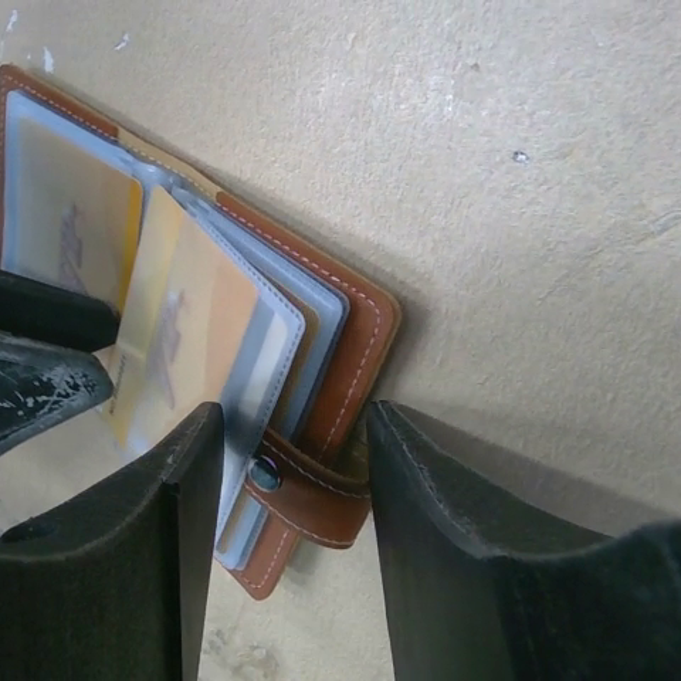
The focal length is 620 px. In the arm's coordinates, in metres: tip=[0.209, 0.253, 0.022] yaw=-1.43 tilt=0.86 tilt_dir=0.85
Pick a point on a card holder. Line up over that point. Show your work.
Card holder: at (312, 495)
Where the gripper would land: (299, 411)
Error right in the picture ≈ 0.005 m
Error up in the picture ≈ -0.021 m
Picture right, in the arm's axes = (cos(yaw), sin(yaw)) = (cos(-1.43), sin(-1.43)) = (0.140, -0.990)
Picture up, in the arm's axes = (-sin(yaw), cos(yaw)) = (0.990, 0.140)
Move = error right · picture right + error up · picture up = 0.005 · (0.140, -0.990) + (-0.021) · (0.990, 0.140) = (-0.020, -0.008) m
New position = tip + move = (0.209, 0.253) + (-0.020, -0.008) = (0.189, 0.245) m
Distance to move = √((-0.020)² + (-0.008)²) = 0.022 m
Lined up before moving (within 0.02 m)? 0.022 ≥ 0.02, so no
